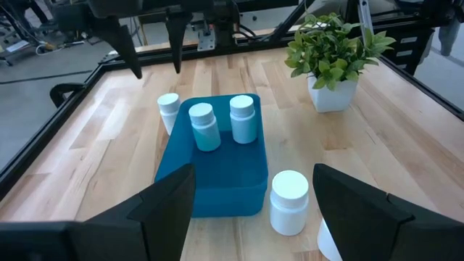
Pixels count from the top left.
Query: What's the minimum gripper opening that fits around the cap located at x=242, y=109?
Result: About 3.4 centimeters
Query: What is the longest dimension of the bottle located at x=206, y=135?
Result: About 7.8 centimeters
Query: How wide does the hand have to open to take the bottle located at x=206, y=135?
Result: About 3.7 centimeters
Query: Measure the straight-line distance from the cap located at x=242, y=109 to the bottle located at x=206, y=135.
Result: About 6.7 centimeters
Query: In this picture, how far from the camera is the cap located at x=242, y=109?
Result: About 34.5 centimeters
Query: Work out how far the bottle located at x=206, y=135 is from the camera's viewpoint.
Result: About 35.9 centimeters
